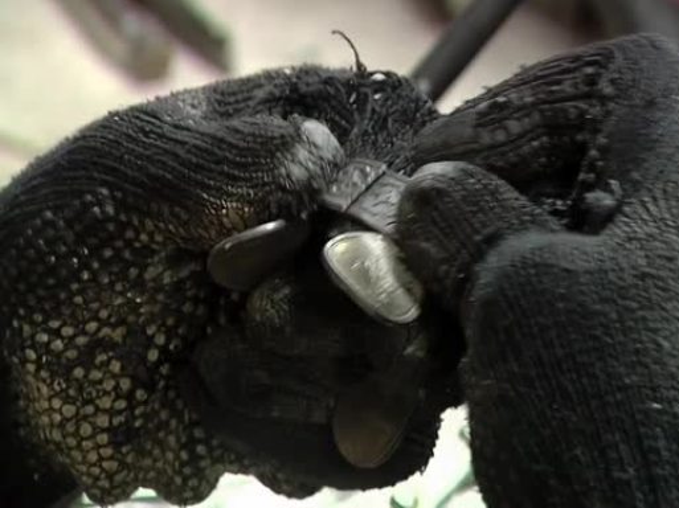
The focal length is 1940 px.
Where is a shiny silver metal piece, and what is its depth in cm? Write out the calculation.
Pixel: (373, 275)
Endpoints: (334, 237), (417, 318)
Size in the image = sqrt((417 - 334)**2 + (318 - 237)**2) = 116 px
Real size ~ 2.5 cm
Distance from the camera = focal length * real size / size in the image = 1940 * 2.5 / 116 = 41.8 cm
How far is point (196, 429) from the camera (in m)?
0.48
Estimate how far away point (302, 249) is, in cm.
44.9
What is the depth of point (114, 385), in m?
0.47
